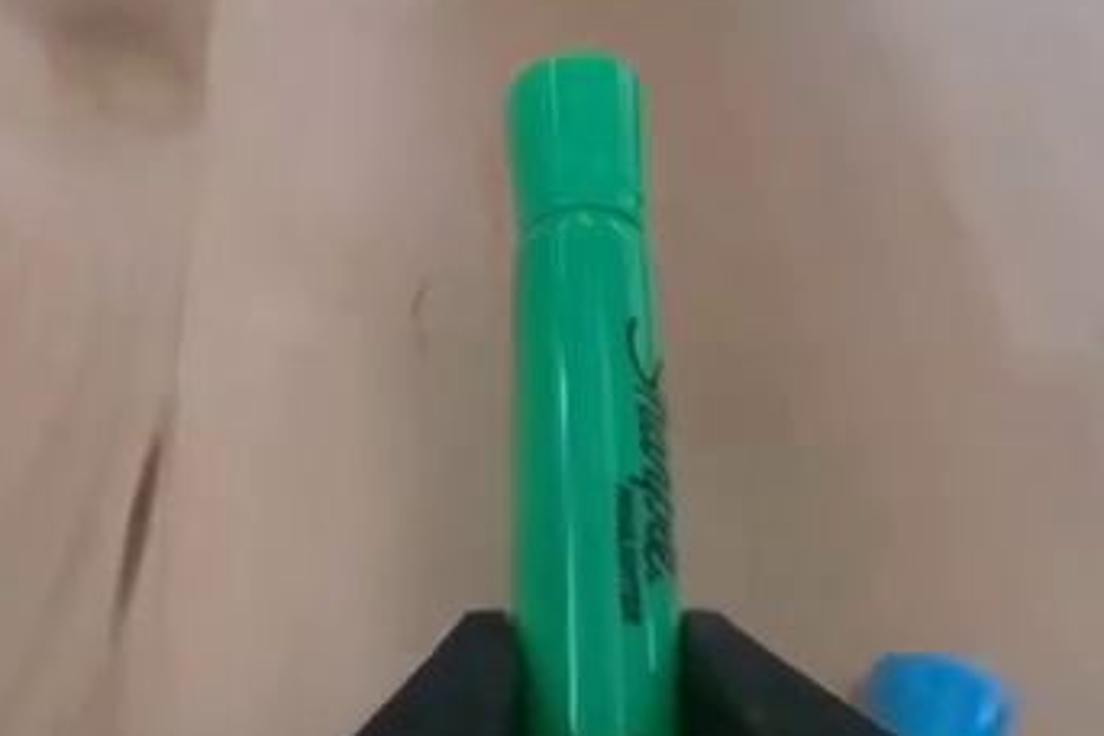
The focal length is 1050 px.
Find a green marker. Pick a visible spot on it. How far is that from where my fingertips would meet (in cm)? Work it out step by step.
Where the fingertips would meet: at (588, 691), depth ≈ 10.9 cm
Green marker: at (589, 482), depth ≈ 10.2 cm
Ahead = object depth - fingertip depth = 10.2 - 10.9 = -0.7 cm
Right of the fingertips ≈ -0.1 cm
Down from the fingertips ≈ -2.1 cm
Distance = √(ahead² + right² + down²) = √((-0.7)² + (-0.1)² + (-2.1)²) = 2.2 cm
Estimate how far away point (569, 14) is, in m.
0.21
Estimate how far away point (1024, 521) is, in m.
0.17
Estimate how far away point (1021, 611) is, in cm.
16.4
